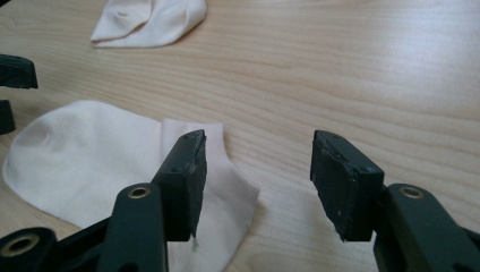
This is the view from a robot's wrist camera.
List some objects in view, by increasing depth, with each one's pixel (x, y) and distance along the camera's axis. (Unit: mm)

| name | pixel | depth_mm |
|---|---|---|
| white sock | [71, 163] | 166 |
| white sock | [142, 23] | 248 |

